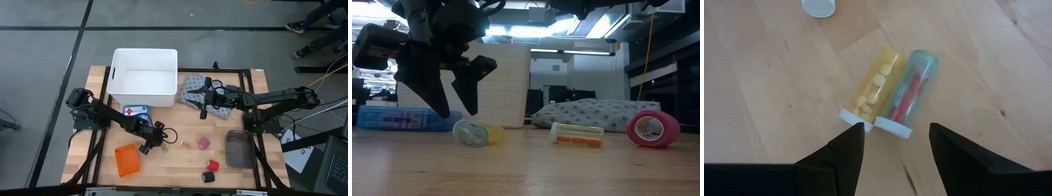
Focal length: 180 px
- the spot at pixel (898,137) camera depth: 5.7 inches
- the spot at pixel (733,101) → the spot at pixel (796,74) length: 2.5 inches
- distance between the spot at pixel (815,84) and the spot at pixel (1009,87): 6.5 inches
